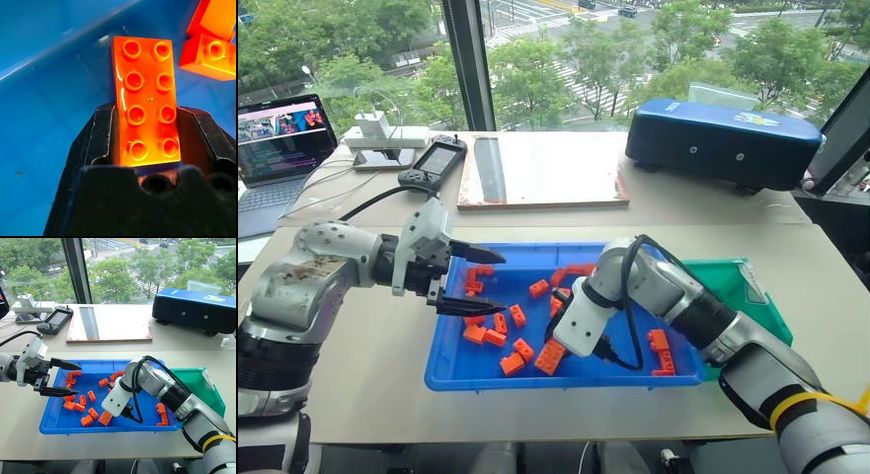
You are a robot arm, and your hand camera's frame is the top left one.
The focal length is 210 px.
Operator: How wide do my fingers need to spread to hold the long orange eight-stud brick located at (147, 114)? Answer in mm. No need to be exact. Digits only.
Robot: 32
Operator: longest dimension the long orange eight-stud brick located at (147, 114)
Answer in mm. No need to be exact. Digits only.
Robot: 66
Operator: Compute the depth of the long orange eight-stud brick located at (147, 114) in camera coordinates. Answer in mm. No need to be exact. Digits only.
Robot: 111
